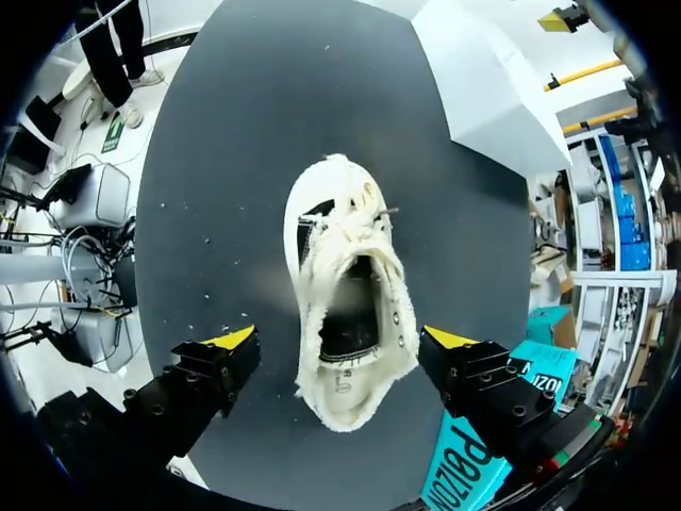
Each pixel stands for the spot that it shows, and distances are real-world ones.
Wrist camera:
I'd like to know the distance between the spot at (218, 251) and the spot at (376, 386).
approx 7.7 inches

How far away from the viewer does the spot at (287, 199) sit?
Looks like 8.3 inches.

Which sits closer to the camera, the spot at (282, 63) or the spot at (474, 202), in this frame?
The closer one is the spot at (282, 63).

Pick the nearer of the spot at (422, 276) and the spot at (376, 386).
I'd say the spot at (376, 386).

